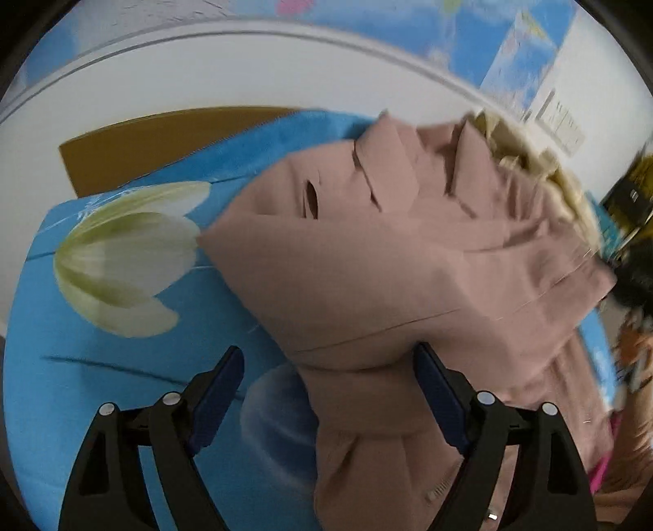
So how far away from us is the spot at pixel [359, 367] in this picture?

0.118 m.

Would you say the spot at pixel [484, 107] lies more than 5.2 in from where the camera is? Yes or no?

Yes.

